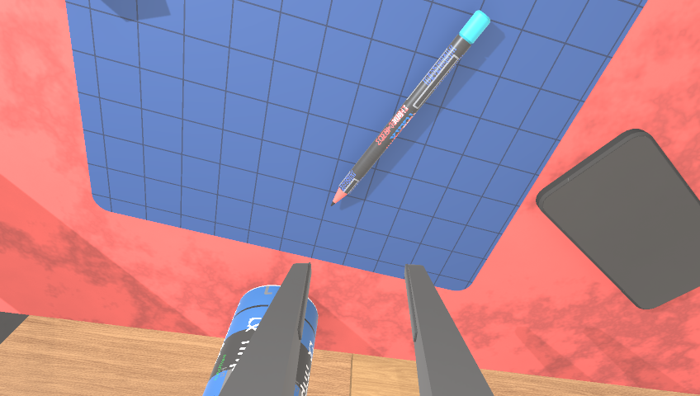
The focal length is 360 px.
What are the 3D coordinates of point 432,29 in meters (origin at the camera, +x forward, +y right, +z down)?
(0.187, 0.042, -0.086)

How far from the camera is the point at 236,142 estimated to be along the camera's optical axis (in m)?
0.225

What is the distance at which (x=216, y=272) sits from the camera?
0.936 ft

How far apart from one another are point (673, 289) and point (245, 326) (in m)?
0.306

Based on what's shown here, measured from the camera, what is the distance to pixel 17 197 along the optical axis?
0.256 metres

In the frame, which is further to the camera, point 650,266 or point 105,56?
point 650,266

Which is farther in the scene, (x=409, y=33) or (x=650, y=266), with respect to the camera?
(x=650, y=266)

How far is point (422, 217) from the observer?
0.815 ft

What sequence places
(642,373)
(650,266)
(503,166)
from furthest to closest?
1. (642,373)
2. (650,266)
3. (503,166)

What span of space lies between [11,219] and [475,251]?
33.8 centimetres

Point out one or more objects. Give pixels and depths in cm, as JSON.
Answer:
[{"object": "pen", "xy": [414, 101], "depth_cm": 19.8}, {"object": "phone", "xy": [631, 218], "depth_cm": 23.2}]

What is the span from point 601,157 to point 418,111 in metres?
0.110

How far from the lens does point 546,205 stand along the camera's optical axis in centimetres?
23.0

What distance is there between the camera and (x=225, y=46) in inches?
7.71

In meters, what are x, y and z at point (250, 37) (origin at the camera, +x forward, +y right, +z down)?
(0.193, -0.053, -0.085)

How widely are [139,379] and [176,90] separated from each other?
2.073 metres

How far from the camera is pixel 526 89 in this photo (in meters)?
0.200

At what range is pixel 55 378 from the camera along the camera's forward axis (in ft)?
5.974
